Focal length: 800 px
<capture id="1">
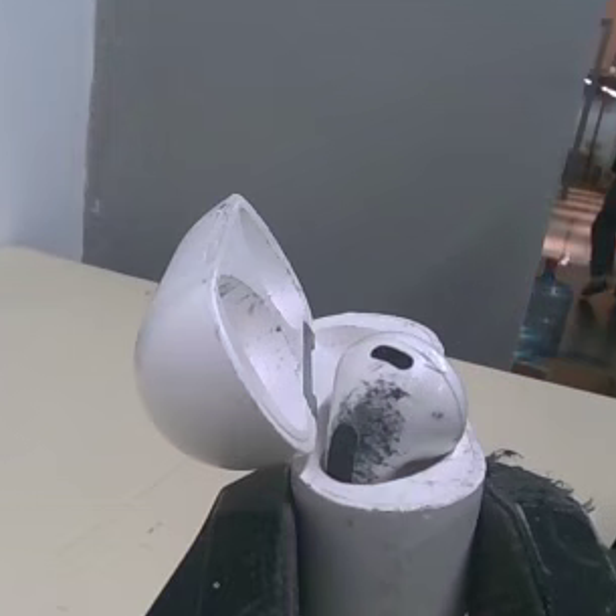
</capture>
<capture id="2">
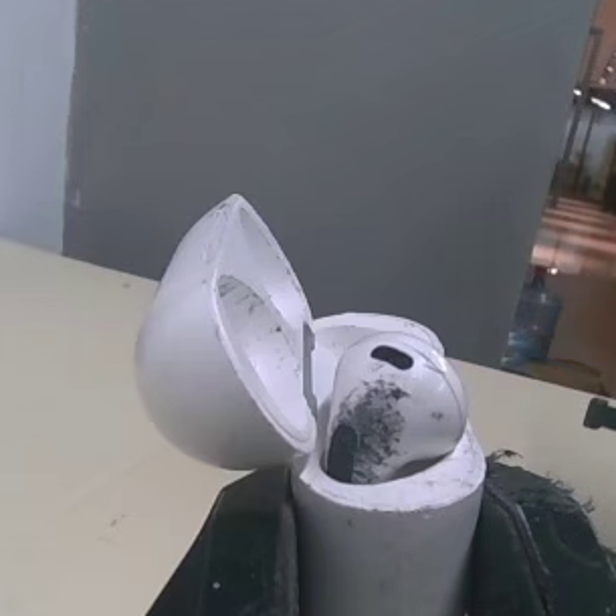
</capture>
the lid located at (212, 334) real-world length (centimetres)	3.0
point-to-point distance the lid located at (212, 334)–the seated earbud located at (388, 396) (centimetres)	1.9
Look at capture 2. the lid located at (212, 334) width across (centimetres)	1.9
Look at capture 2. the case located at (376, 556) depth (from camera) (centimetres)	7.8
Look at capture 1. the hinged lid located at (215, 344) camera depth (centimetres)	7.8
